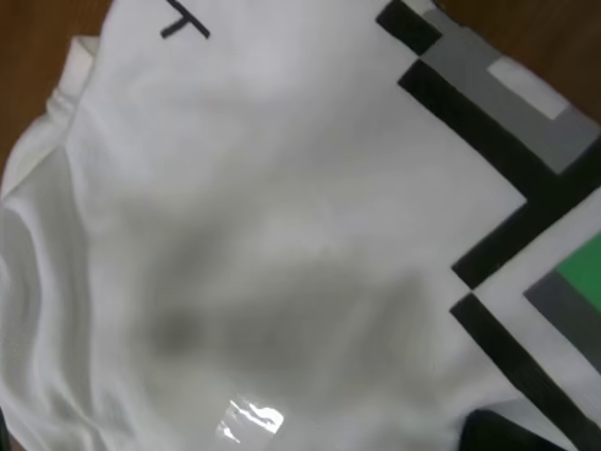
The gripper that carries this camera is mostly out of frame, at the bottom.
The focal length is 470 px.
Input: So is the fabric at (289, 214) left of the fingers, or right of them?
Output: right
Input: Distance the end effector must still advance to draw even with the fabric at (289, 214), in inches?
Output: around 2 inches
